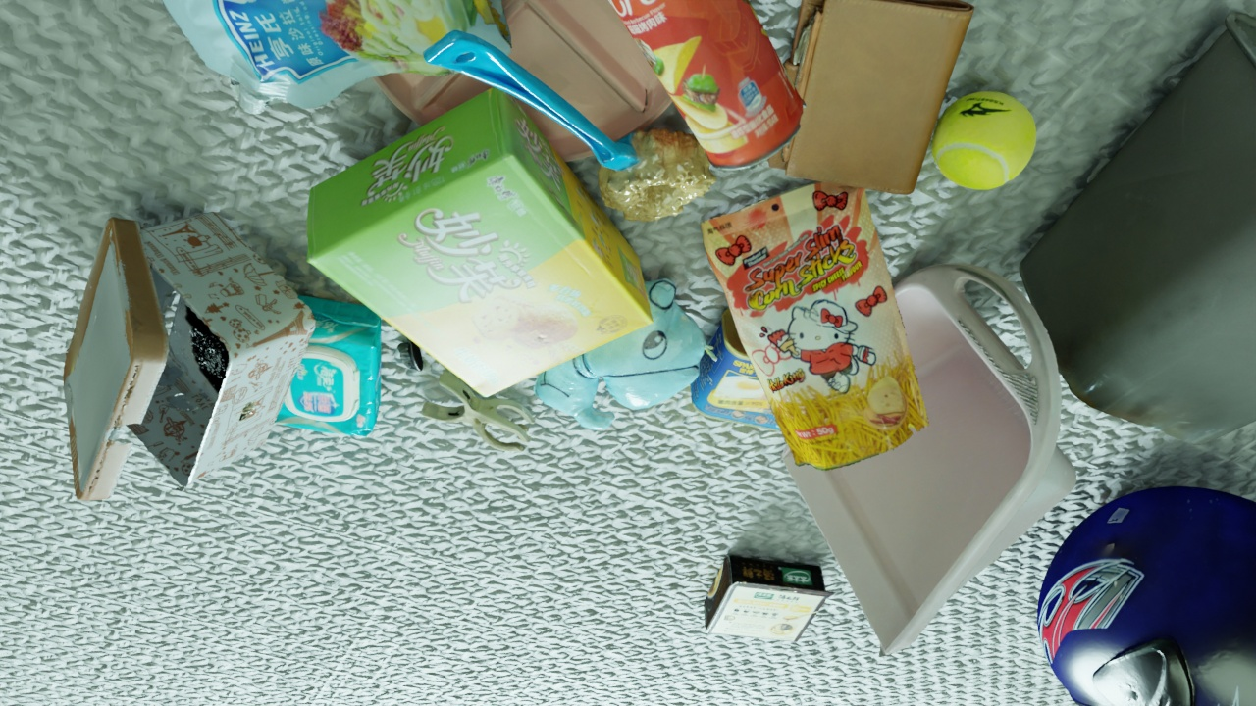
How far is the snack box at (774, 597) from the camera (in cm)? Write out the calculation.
Edge pixels: (708, 592), (820, 606)
Actual span across the view ~ 12.7 cm
Apparent span = sqrt((820 - 708)**2 + (606 - 592)**2) = 113 px
Focal length ~ 900 px
Depth = focal length * actual span / apparent span = 900 * 12.7 / 113 = 101.2 cm
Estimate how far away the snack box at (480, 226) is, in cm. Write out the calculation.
Edge pixels: (310, 263), (543, 135)
Actual span across the view ~ 19.0 cm
Apparent span = sqrt((543 - 310)**2 + (263 - 135)**2) = 266 px
Depth = focal length * actual span / apparent span = 900 * 19.0 / 266 = 64.3 cm
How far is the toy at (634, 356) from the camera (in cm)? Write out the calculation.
Edge pixels: (540, 400), (675, 286)
Actual span across the view ~ 14.8 cm
Apparent span = sqrt((675 - 540)**2 + (400 - 286)**2) = 177 px
Depth = focal length * actual span / apparent span = 900 * 14.8 / 177 = 75.3 cm
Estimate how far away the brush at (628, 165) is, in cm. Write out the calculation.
Edge pixels: (424, 55), (710, 188)
Actual span across the view ~ 19.5 cm
Apparent span = sqrt((710 - 424)**2 + (188 - 55)**2) = 315 px
Depth = focal length * actual span / apparent span = 900 * 19.5 / 315 = 55.7 cm
